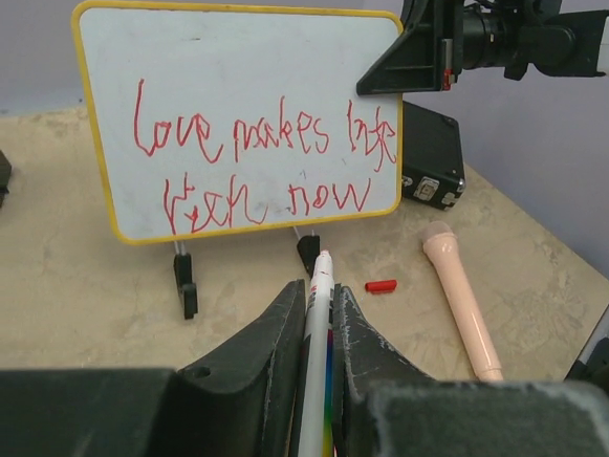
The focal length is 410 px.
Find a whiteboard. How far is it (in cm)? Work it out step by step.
Pixel: (232, 124)
Edges: (91, 123), (401, 115)
Size in the image = √((401 − 91)² + (123 − 115)²) = 310 px
Actual size ≈ 29.4 cm
Depth = focal length × actual size / size in the image = 410 × 29.4 / 310 = 38.9 cm
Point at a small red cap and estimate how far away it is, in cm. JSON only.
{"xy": [378, 286], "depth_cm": 51.4}
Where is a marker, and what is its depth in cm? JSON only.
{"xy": [310, 449], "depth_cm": 8.5}
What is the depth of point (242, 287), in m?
0.464
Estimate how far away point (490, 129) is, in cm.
78.0
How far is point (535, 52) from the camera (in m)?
0.404
